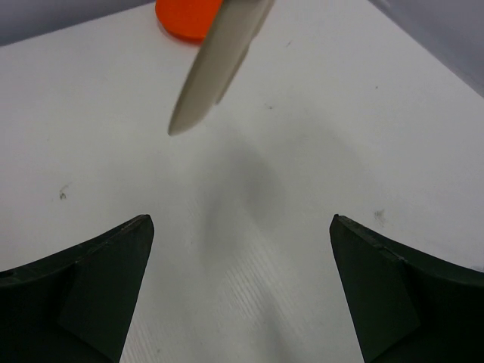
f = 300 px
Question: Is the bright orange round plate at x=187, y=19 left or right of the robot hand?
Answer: left

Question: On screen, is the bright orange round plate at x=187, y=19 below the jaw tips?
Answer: no

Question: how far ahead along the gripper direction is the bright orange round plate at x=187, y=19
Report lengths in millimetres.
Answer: 418

